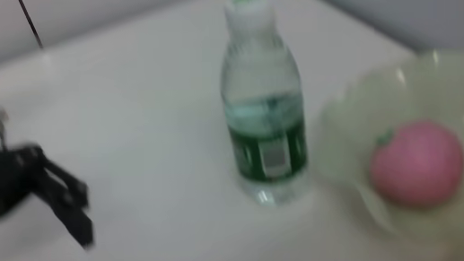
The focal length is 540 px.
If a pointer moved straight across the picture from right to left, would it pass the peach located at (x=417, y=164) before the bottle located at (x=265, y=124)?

yes

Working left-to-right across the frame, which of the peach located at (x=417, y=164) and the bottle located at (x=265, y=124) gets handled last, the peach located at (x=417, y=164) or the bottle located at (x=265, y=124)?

the peach

